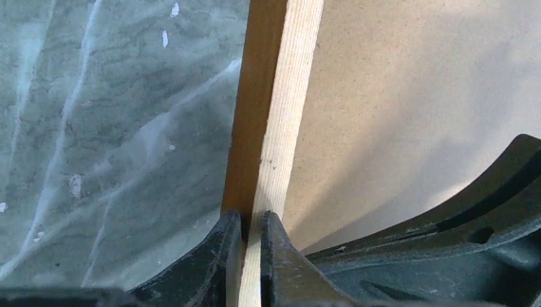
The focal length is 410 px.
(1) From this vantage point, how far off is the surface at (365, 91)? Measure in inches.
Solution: ~6.9 inches
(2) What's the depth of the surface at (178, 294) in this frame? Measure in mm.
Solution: ~74 millimeters
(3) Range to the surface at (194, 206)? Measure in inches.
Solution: ~6.0 inches
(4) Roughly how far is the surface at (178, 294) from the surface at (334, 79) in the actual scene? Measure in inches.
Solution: ~4.4 inches
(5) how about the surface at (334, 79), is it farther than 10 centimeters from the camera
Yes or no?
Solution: Yes
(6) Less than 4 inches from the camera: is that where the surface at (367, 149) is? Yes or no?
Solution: No
